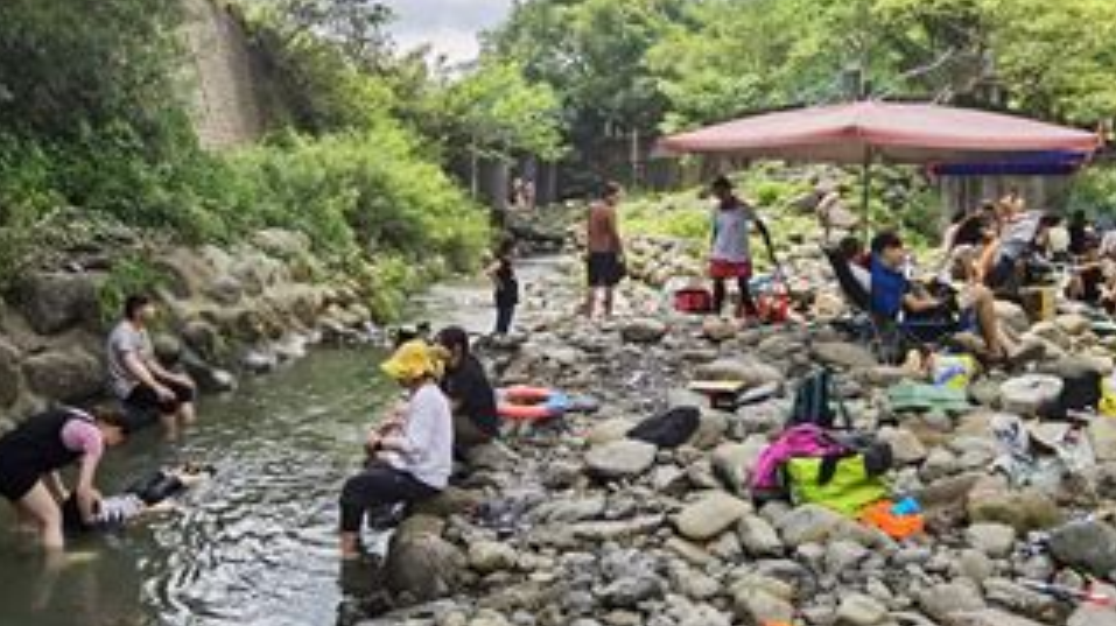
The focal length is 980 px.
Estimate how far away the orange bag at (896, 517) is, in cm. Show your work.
Edges: (869, 506), (923, 532)
True span ≈ 32.5 cm
Span in the image = √((923 − 869)² + (532 − 506)²) = 60 px
Distance = focal length × true span ÷ span in the image = 980 × 32.5 ÷ 60 = 530.8 cm
